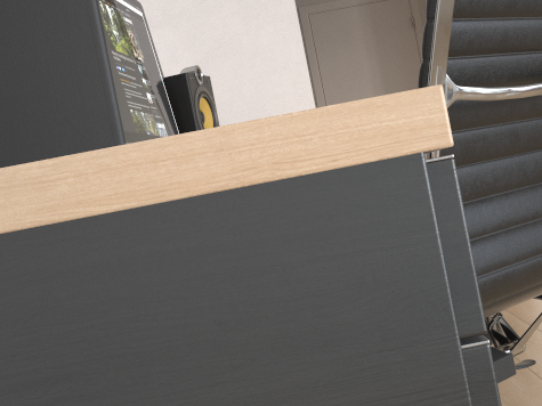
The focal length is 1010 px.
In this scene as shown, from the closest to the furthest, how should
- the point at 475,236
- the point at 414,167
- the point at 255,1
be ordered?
the point at 414,167 → the point at 475,236 → the point at 255,1

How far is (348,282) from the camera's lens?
0.66 meters

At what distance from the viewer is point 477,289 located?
67 centimetres

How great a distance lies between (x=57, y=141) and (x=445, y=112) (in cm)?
64

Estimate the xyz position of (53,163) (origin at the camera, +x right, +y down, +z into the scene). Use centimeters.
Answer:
(-14, -3, 67)

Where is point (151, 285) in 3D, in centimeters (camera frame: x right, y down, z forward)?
(-8, 5, 67)

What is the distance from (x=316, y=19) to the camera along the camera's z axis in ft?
27.0

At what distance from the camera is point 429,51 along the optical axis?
1.46 metres

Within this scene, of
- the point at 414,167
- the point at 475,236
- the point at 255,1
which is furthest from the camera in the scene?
the point at 255,1

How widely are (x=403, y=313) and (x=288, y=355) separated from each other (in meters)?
0.08

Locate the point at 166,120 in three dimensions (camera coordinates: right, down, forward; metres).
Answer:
(-0.27, -0.22, 2.69)

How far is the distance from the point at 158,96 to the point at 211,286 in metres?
2.06

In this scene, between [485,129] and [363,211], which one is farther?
[485,129]

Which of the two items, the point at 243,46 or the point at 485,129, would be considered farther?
the point at 243,46

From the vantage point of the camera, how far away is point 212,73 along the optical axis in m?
3.67

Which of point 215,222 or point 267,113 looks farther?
point 267,113

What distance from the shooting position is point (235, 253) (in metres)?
0.66

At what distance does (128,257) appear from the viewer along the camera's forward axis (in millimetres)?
666

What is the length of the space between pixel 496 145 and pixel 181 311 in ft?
3.56

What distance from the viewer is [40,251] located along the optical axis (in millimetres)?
668

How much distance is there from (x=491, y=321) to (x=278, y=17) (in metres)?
1.97

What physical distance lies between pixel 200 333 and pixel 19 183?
0.15 m

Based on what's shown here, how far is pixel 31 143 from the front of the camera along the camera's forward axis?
1179 mm
